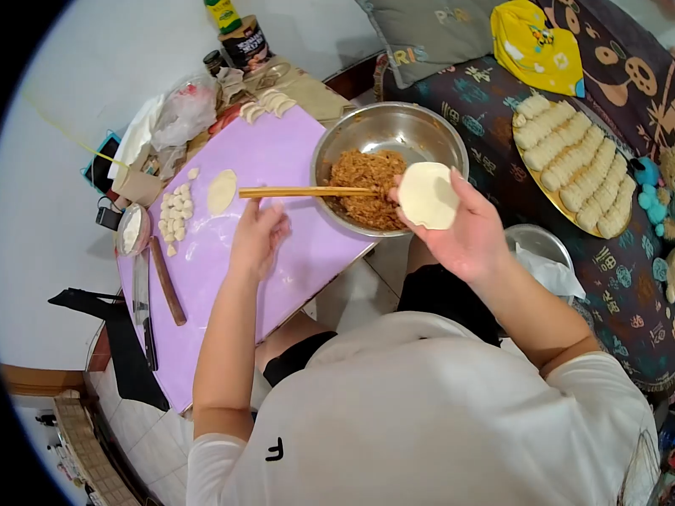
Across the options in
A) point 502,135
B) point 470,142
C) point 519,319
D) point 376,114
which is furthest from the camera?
point 470,142

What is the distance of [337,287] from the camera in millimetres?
936

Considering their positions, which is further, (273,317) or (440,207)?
(273,317)

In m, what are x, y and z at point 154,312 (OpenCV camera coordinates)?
(-0.458, 0.141, 0.513)

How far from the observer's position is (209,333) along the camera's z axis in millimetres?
313

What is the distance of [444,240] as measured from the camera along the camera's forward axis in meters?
0.271

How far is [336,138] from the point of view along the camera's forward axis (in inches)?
16.85

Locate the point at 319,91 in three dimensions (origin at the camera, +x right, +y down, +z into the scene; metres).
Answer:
(-0.058, -0.385, 0.538)

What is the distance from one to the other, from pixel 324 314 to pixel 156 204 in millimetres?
685

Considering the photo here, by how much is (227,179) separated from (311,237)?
25.2 cm

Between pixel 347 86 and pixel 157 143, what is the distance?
888 mm

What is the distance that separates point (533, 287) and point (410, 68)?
670mm

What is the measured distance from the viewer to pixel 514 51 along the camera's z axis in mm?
499

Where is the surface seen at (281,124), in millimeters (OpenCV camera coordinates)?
(-137, -294, 543)

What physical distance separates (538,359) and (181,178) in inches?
32.37

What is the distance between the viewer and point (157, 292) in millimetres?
525

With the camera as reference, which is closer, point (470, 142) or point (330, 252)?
point (330, 252)

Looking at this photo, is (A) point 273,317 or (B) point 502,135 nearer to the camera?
(A) point 273,317

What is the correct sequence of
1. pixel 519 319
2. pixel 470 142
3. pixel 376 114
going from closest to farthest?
pixel 519 319, pixel 376 114, pixel 470 142

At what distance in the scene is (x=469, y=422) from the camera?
0.441 ft

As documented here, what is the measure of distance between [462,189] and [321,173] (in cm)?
25.5

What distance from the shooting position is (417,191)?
289 mm

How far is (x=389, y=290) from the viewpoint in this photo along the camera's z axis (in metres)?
0.933
